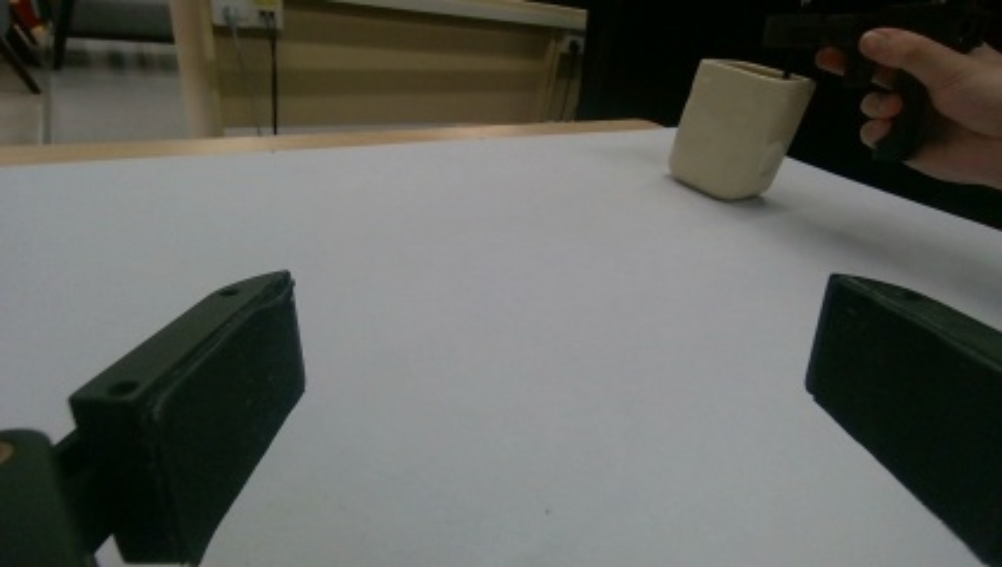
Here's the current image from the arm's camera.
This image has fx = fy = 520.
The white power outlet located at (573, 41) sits 197.3 cm from the camera.
